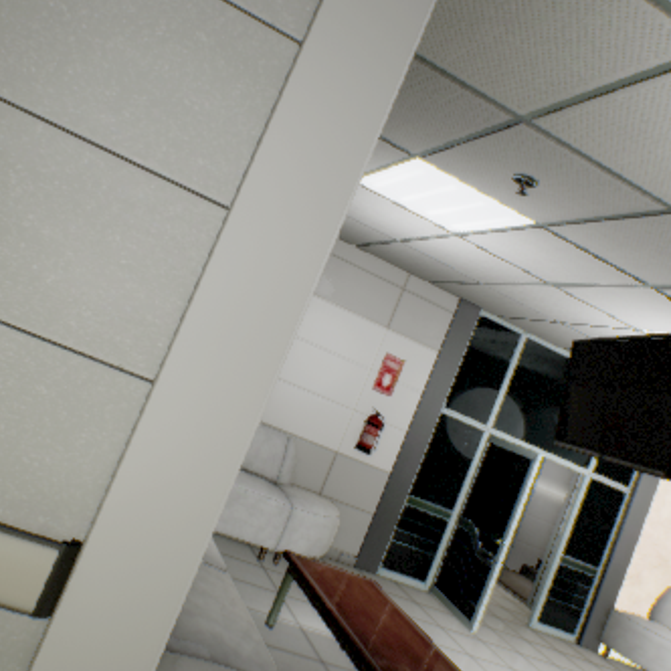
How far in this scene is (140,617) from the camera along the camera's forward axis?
163cm

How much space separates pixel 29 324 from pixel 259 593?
14.5 ft

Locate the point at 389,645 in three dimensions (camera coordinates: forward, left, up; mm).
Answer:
(3956, -281, -1784)

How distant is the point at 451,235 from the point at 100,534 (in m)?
4.39

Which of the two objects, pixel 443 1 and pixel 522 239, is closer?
pixel 443 1

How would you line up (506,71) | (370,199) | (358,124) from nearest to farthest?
(358,124) < (506,71) < (370,199)

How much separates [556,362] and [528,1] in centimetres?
663

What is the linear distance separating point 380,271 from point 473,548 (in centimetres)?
324

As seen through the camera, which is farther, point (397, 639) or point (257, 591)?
point (257, 591)

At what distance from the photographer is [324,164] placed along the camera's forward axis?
67.1 inches

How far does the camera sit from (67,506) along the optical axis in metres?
1.56

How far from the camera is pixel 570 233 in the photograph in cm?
437

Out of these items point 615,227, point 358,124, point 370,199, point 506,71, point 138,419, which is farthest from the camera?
point 370,199

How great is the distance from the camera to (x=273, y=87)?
1.66m

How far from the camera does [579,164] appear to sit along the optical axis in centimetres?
338

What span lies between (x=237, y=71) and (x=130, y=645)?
1.49 metres

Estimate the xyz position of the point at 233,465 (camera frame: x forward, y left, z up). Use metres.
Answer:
(1.68, 0.27, -0.33)

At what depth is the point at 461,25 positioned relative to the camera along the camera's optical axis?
100 inches

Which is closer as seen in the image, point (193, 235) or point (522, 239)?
point (193, 235)

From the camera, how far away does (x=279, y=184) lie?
166 cm

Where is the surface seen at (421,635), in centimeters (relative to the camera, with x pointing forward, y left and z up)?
(442, -52, -192)

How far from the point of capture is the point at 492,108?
312 centimetres

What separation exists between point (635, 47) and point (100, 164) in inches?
75.4
